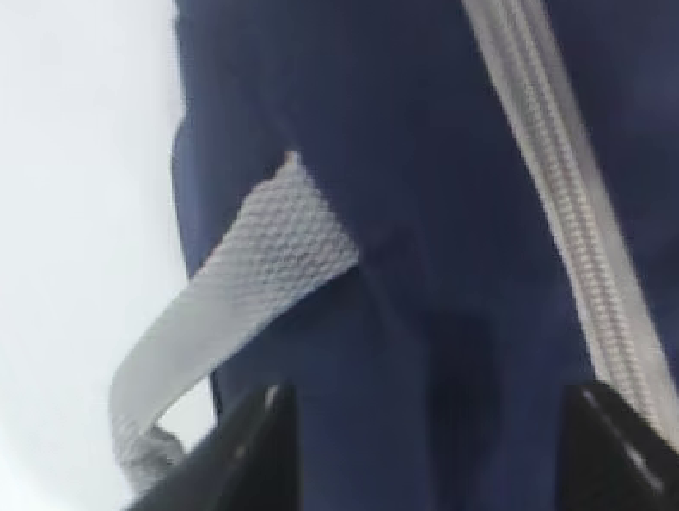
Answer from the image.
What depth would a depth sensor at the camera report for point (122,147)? 349 mm.
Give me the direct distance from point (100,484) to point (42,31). 181 mm.
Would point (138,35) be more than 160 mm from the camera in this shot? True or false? True.
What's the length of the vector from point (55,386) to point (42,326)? 24 mm.
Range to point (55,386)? 349 mm.
